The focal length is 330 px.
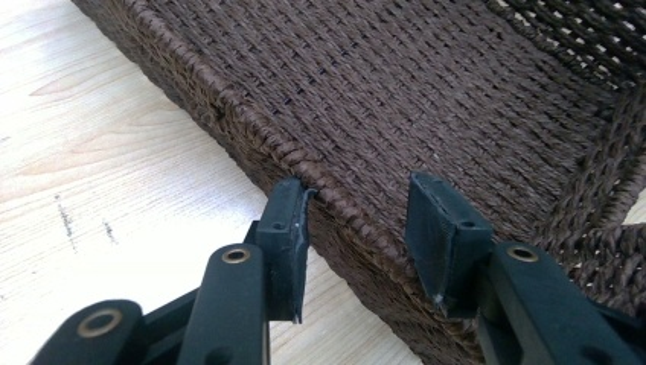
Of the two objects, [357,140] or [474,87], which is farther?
[474,87]

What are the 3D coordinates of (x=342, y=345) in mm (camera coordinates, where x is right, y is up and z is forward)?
(11, -96, 194)

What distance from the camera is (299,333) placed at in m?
0.194

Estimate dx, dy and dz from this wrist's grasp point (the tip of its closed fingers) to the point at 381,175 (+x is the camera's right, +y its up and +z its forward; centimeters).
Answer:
(2.8, 0.7, 10.2)

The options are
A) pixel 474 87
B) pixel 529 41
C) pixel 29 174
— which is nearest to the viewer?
pixel 29 174

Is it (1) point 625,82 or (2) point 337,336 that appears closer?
(2) point 337,336

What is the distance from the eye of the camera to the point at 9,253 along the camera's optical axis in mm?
196

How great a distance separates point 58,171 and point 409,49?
0.862 ft

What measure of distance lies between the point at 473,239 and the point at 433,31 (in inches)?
9.74

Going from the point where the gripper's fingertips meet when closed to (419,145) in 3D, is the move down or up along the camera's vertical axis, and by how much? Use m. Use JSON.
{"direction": "up", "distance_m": 0.028}

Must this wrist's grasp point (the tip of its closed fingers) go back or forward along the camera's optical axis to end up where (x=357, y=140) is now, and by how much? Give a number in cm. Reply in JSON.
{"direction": "forward", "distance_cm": 11.0}

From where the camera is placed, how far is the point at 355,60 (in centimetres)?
24.8

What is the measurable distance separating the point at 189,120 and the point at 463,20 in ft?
0.780

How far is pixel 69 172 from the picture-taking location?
21.4 cm

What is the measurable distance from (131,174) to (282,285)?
18.7cm

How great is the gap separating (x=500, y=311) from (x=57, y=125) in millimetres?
277

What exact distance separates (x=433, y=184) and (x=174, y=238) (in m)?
0.172

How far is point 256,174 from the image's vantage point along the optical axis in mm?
192

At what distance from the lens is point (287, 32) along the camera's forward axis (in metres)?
0.253

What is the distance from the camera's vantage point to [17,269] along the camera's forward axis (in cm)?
19.4

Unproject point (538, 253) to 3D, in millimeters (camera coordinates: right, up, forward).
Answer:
(44, -15, 68)

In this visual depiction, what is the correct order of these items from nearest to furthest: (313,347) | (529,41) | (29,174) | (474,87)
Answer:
(313,347)
(29,174)
(474,87)
(529,41)

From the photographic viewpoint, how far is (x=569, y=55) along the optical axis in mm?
272

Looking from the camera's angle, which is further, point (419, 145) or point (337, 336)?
point (419, 145)

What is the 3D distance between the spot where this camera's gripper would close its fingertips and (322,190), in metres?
0.010

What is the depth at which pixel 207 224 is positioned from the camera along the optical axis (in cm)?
21.1

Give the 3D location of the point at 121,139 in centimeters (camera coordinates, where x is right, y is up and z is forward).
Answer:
(-13.8, 3.0, 22.5)
